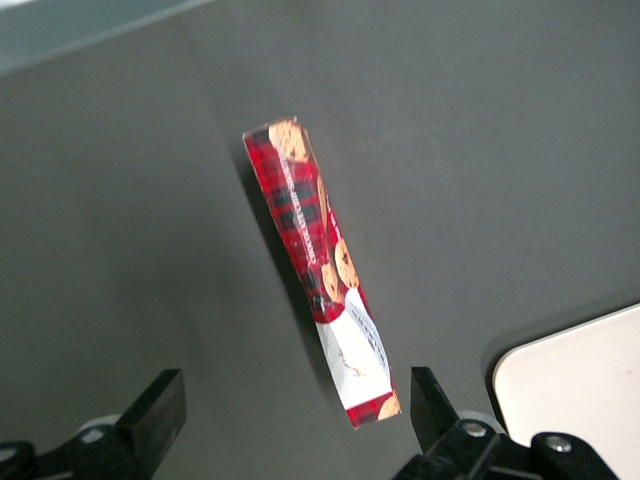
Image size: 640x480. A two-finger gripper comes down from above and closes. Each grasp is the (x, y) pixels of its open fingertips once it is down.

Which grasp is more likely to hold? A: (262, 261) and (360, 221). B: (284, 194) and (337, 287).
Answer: A

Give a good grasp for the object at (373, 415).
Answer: [[278, 295], [365, 258]]

